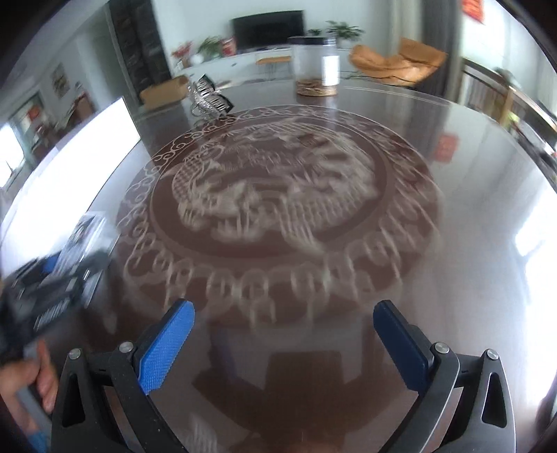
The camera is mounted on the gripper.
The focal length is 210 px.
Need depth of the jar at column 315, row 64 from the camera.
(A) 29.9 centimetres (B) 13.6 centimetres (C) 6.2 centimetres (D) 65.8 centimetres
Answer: (A) 29.9 centimetres
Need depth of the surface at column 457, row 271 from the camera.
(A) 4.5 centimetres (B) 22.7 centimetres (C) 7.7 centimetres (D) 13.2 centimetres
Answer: (D) 13.2 centimetres
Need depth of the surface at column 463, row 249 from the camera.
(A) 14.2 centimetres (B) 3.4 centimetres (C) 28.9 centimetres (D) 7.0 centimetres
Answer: (A) 14.2 centimetres
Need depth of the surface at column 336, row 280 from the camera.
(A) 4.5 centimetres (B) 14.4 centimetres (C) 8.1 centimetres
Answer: (B) 14.4 centimetres
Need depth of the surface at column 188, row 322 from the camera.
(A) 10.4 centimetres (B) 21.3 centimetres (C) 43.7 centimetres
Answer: (A) 10.4 centimetres
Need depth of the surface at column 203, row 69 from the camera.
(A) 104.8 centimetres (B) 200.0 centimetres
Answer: (B) 200.0 centimetres
